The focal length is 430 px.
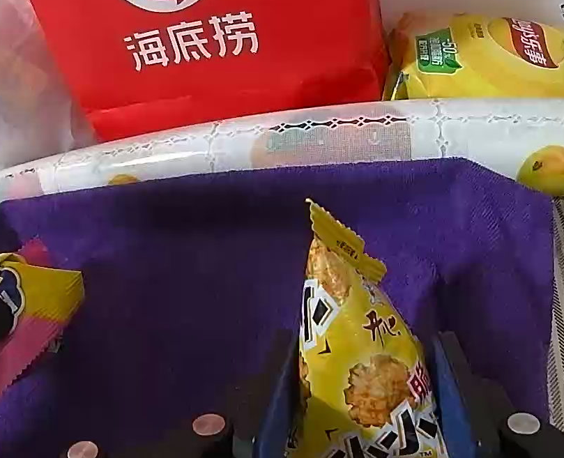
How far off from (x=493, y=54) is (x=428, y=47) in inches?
1.75

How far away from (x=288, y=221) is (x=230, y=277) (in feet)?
0.14

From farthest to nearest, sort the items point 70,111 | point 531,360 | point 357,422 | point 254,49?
point 70,111, point 254,49, point 531,360, point 357,422

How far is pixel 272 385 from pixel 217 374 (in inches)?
4.03

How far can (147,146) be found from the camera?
250 mm

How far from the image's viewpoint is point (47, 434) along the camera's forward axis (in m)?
0.18

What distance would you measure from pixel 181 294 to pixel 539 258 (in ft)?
0.58

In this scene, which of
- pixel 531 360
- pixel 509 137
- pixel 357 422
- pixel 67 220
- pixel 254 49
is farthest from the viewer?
pixel 67 220

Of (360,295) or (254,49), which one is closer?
(360,295)

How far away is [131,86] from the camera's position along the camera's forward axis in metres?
0.28

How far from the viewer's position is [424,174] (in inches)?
7.81

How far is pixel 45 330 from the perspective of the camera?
0.18 meters

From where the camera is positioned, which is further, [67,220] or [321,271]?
[67,220]

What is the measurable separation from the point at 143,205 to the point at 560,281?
233mm

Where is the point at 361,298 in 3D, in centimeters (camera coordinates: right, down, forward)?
(1.9, 1.7, 10.2)

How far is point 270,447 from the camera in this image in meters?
0.08

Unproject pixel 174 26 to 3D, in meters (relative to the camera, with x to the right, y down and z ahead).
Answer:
(-0.070, -0.121, 0.236)

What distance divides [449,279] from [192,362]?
12.5cm

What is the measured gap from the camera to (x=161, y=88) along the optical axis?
275mm

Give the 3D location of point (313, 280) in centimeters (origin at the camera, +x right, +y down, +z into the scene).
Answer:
(0.8, 1.3, 10.7)

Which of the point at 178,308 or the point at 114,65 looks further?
the point at 114,65

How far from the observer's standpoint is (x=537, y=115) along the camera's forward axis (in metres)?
0.19

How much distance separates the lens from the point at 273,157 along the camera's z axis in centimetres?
22.4
